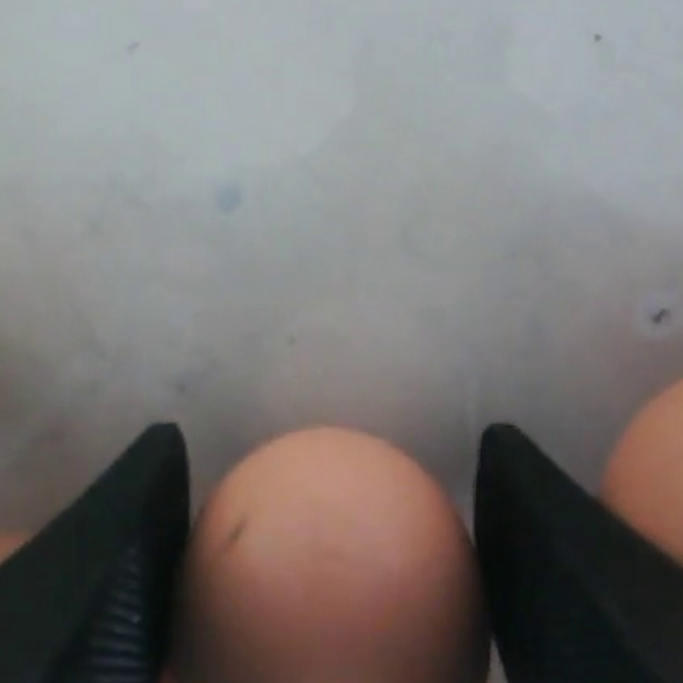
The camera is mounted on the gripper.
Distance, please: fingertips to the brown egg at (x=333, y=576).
The brown egg at (x=333, y=576) is located 3.0 cm from the end effector's fingertips.
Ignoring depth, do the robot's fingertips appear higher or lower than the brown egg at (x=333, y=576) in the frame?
In the frame, the robot's fingertips appear higher than the brown egg at (x=333, y=576).
